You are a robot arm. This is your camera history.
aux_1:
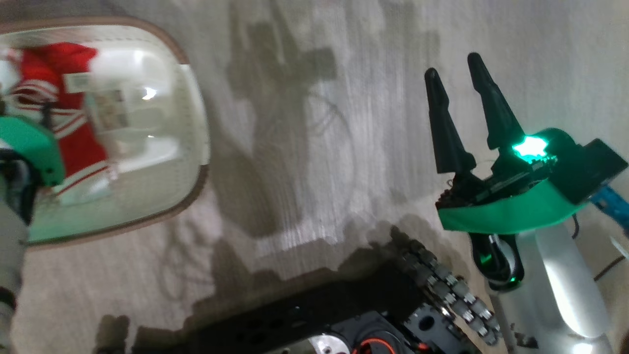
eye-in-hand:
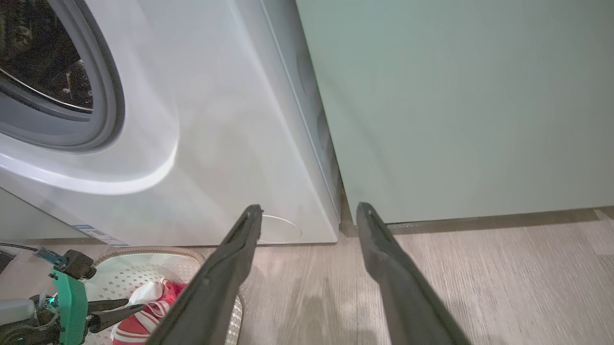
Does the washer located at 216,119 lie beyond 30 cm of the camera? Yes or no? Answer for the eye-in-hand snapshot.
no

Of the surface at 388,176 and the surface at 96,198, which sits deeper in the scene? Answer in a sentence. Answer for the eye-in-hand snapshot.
The more distant is the surface at 96,198.

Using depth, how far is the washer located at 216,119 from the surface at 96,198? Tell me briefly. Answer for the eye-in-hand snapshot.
Roughly 32 cm in a straight line.

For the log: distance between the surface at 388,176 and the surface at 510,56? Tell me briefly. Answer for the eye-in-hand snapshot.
Straight line: 15 cm.

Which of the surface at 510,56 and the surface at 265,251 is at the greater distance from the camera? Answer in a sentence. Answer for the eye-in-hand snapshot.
The surface at 265,251 is further away.

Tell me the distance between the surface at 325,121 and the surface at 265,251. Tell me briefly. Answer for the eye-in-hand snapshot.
Approximately 35 cm.

